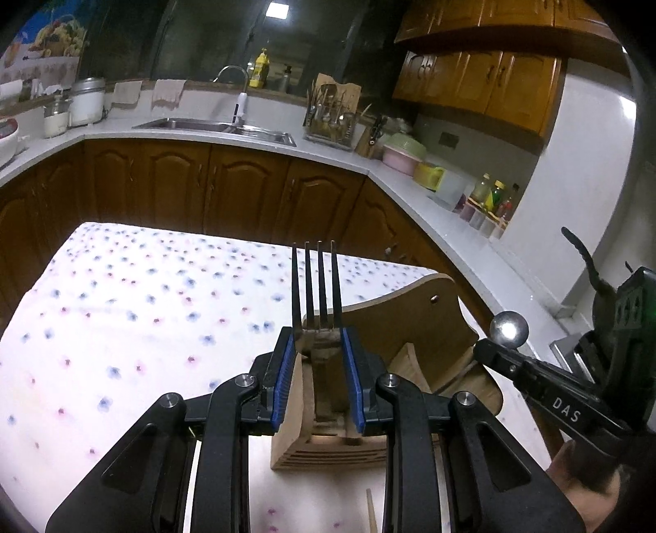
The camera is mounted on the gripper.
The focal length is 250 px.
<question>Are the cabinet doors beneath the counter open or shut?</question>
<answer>The cabinet doors beneath the counter are shut.</answer>
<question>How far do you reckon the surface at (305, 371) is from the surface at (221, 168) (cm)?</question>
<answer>About 107.2 cm, straight-line.</answer>
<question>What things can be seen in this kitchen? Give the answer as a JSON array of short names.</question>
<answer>["table", "tablecloth", "wooden holder", "fork", "robot gripper", "sink", "faucet", "cabinets", "countertop", "bottles", "ladle", "hand"]</answer>
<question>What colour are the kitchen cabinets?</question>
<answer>Brown</answer>
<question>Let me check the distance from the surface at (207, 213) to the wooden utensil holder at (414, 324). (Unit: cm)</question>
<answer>Estimated: 114.5 cm.</answer>
